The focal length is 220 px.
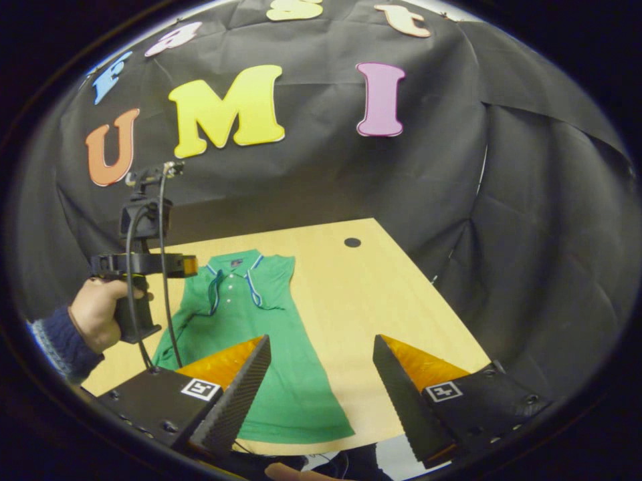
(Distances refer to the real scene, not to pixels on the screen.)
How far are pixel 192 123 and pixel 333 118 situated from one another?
1.378ft

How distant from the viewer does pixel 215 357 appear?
0.329ft

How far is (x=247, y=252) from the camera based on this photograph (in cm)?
64.7

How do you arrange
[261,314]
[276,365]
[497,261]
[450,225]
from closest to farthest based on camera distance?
[276,365] → [261,314] → [497,261] → [450,225]

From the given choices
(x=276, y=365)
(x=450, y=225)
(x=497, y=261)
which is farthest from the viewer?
(x=450, y=225)

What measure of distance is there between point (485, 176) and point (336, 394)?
816mm

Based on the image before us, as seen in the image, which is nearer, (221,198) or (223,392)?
(223,392)

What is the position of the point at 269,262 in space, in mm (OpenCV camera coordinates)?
(-152, 74, 610)

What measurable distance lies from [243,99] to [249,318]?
652 mm

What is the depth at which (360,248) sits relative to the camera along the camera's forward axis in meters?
0.662

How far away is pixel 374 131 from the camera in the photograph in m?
0.544

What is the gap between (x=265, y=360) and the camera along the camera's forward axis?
0.415ft

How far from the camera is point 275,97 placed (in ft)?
1.507

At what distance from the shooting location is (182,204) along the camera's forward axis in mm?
593

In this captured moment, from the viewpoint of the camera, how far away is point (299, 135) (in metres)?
0.541

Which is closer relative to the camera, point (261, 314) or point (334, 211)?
point (261, 314)

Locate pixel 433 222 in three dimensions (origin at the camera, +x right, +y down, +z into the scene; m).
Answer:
(0.415, -0.077, 0.715)

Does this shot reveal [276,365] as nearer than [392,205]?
Yes

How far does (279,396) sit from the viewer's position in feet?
0.865

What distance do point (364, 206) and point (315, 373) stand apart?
62.3 centimetres

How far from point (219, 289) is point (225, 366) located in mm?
470

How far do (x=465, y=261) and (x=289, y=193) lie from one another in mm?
729

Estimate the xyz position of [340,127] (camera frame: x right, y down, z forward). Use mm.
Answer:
(54, -370, 537)
